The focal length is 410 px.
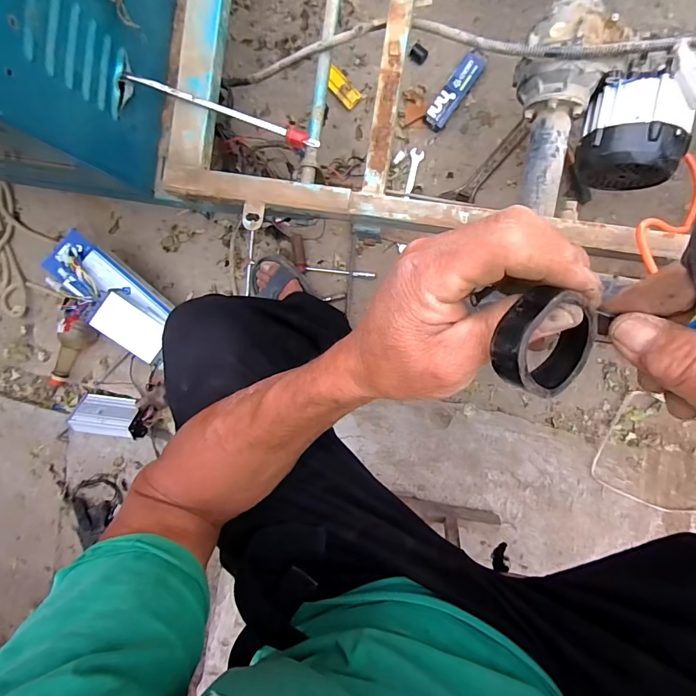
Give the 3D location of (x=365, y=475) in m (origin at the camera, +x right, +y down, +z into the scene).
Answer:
(0.018, 0.137, 0.439)

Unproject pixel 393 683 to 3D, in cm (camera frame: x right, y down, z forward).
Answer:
(3.3, 24.3, 29.5)

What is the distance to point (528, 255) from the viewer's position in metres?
0.165

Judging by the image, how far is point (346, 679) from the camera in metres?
0.307

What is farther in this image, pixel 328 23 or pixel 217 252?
pixel 217 252

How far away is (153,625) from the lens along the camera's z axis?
0.232 metres

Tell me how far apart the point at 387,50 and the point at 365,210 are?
0.204 metres

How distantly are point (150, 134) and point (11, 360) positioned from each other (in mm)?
785

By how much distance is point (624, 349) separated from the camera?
0.183 m

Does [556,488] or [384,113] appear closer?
[384,113]

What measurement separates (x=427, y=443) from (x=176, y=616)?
67.0 cm

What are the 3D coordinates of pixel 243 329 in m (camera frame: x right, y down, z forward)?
(-0.101, -0.018, 0.397)

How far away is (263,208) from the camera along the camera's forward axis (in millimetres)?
561

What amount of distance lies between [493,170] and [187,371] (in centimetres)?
74.5

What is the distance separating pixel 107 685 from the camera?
0.199m

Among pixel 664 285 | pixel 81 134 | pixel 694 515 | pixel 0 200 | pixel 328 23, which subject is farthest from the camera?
pixel 0 200

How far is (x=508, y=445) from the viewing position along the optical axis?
0.847m

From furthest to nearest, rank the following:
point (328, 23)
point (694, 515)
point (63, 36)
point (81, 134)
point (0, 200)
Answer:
1. point (0, 200)
2. point (694, 515)
3. point (328, 23)
4. point (81, 134)
5. point (63, 36)

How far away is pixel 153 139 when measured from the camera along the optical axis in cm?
64.2

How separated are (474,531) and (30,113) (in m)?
0.942

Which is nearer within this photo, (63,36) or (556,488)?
(63,36)

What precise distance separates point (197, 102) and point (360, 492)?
21.48 inches

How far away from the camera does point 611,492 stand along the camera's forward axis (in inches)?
32.13
